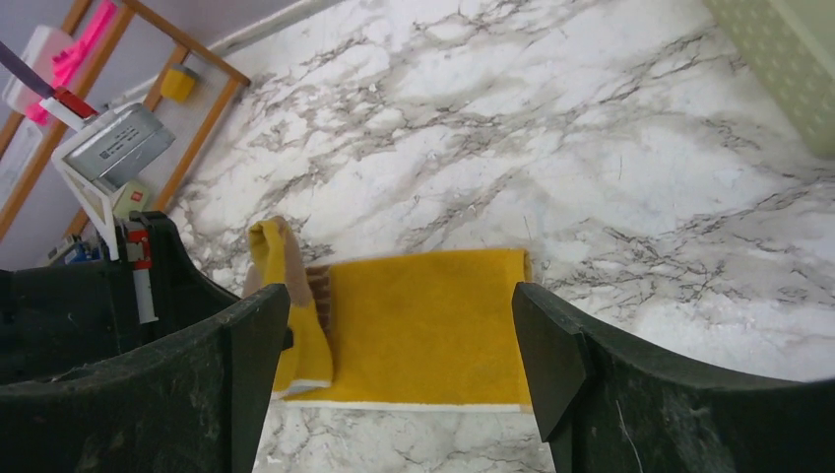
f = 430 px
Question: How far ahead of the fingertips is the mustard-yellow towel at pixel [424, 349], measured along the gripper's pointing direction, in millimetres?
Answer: 74

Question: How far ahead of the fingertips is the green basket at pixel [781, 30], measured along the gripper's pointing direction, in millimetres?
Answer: 159

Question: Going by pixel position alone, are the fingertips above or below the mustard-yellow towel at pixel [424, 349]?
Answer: above

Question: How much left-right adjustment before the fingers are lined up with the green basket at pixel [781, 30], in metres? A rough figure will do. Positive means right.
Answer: 0.21

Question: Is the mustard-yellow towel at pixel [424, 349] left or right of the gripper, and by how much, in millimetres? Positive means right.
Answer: 11

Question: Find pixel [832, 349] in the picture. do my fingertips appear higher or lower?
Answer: higher

